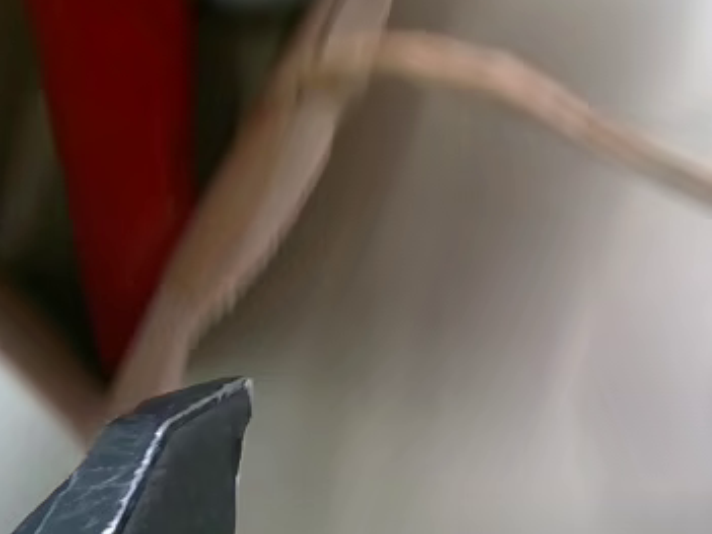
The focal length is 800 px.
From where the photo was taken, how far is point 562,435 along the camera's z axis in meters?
0.13

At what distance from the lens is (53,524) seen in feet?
0.21

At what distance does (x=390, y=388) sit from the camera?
0.495 feet

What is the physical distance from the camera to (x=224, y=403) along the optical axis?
0.297ft

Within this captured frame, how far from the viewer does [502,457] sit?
135 millimetres

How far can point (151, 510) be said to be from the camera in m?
0.07

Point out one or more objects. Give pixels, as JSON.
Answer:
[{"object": "red chili pepper", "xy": [116, 114]}]

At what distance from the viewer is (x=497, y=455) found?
5.33 inches

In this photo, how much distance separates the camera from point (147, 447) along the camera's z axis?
74 mm
